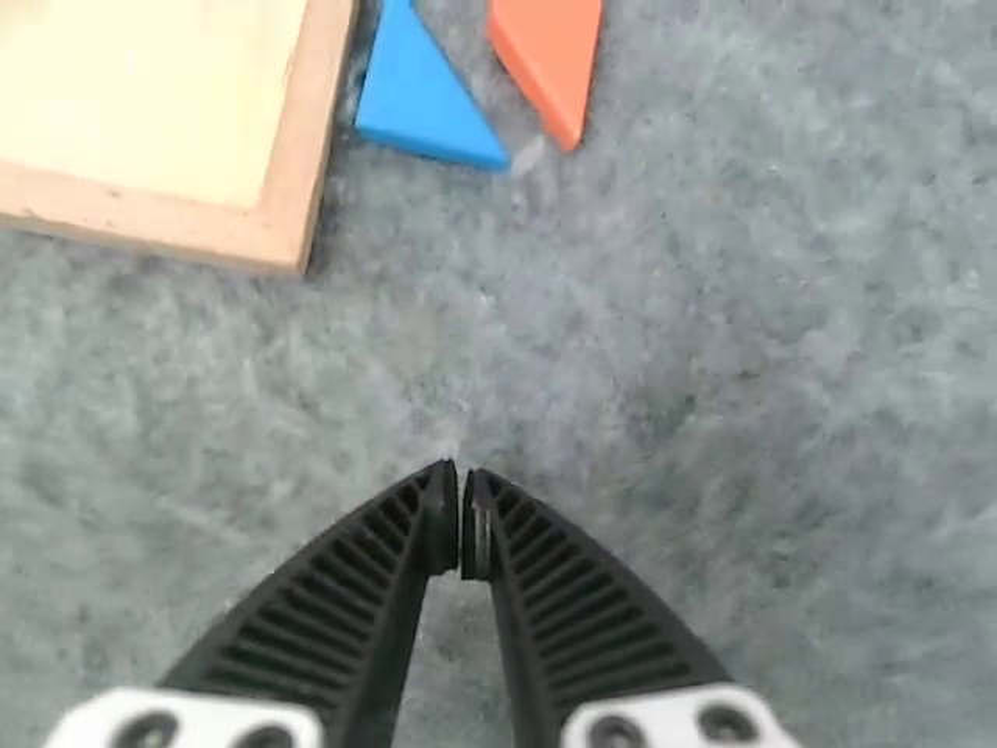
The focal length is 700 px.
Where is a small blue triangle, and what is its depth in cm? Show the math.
Location: (416, 108)
Edges: (365, 136), (458, 76)
Span in the image = sqrt((458 - 365)^2 + (136 - 76)^2) = 111 px
Actual span: about 2.4 cm
Depth = focal length * actual span / span in the image = 700 * 2.4 / 111 = 15.1 cm
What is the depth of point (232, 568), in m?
0.134
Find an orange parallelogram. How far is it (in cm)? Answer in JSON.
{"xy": [546, 39], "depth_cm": 15.8}
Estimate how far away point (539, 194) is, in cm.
16.1
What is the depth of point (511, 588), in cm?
9.7
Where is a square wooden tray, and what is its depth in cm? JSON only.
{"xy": [167, 125], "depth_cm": 14.5}
